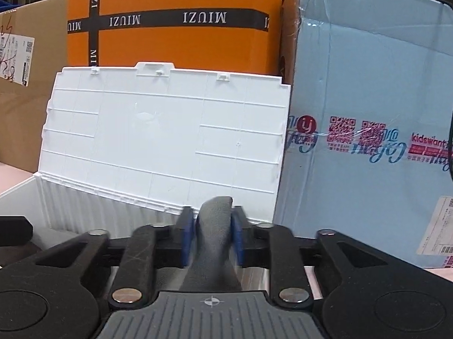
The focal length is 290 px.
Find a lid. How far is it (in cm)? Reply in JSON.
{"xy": [161, 138], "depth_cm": 20.5}
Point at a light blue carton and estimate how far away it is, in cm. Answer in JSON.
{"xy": [390, 81], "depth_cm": 20.4}
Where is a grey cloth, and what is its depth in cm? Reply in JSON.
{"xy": [215, 214], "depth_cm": 13.0}
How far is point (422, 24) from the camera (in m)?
0.180
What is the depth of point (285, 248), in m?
0.082
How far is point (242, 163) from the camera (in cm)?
18.9
